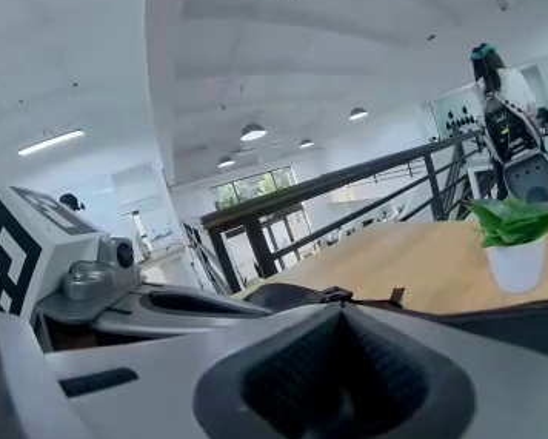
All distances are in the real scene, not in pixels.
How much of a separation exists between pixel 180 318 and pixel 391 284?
0.457m

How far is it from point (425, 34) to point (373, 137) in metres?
3.029

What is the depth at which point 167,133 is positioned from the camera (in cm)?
296.3

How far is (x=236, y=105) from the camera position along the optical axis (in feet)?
17.952

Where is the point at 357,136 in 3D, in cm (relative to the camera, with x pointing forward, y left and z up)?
(589.5, -227.4, 233.3)

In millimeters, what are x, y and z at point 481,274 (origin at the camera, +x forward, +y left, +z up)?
(326, -382, -121)

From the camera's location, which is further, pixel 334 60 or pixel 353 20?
pixel 334 60

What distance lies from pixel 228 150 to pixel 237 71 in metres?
2.674

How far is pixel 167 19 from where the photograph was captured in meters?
1.068

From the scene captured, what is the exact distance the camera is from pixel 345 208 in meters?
6.591

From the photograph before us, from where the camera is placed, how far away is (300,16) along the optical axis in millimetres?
3028

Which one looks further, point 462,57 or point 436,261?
point 462,57

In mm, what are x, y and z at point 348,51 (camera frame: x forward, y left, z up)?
(4230, -1490, 3787)

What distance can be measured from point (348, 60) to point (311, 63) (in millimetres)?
959

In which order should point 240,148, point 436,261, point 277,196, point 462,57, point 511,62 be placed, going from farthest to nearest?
point 240,148 > point 462,57 > point 511,62 > point 277,196 > point 436,261

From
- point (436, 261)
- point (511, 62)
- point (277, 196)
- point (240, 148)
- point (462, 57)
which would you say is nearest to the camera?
point (436, 261)

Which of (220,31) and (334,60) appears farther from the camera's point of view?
(334,60)

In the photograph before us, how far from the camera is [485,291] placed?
0.932ft

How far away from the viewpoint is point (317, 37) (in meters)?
3.659

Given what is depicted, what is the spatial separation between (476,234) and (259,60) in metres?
5.005

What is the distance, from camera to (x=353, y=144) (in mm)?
5941

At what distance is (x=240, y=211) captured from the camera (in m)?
0.892

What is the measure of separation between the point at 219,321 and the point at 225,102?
6.070m
